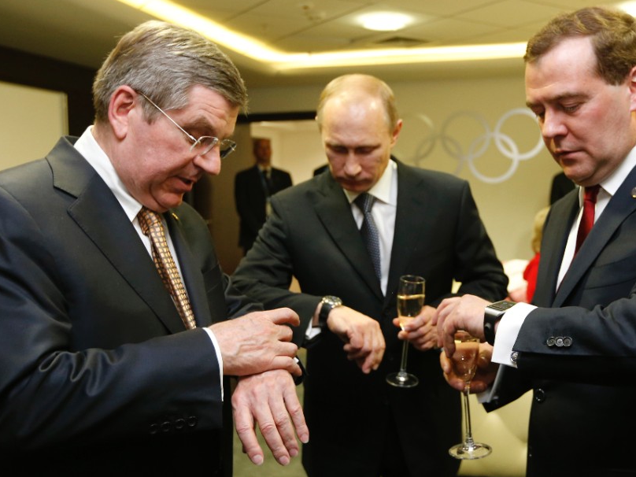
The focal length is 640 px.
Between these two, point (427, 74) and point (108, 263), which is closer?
point (108, 263)

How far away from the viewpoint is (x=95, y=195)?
1480 millimetres

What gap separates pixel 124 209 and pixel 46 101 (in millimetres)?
3886

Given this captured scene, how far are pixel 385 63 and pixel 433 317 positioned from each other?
6393 millimetres

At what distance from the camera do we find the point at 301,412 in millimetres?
1417

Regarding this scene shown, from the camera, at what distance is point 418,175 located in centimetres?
256

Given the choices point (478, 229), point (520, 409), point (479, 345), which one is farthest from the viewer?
point (520, 409)

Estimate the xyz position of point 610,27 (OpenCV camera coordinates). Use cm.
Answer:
(73, -53, 158)

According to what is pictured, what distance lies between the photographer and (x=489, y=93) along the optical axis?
27.8 ft

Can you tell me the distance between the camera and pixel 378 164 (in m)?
2.44

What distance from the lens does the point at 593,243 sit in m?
1.57

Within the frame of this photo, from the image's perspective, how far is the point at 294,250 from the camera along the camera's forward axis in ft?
8.34

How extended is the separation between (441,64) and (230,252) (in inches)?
171

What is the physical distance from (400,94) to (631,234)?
7585 millimetres

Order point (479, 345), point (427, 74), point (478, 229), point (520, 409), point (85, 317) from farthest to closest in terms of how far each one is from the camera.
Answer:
point (427, 74) > point (520, 409) > point (478, 229) > point (479, 345) > point (85, 317)

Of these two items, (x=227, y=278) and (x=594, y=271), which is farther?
(x=227, y=278)

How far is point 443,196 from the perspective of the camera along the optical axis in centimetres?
250

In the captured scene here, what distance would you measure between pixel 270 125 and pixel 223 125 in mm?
8109

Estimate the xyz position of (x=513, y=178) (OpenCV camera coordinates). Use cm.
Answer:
(261, -80, 847)

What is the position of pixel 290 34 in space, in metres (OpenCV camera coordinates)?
(-0.28, -2.07, 6.55)

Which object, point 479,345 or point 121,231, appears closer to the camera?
point 121,231

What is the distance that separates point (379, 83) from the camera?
8.24 feet

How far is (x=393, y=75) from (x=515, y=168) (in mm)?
2021
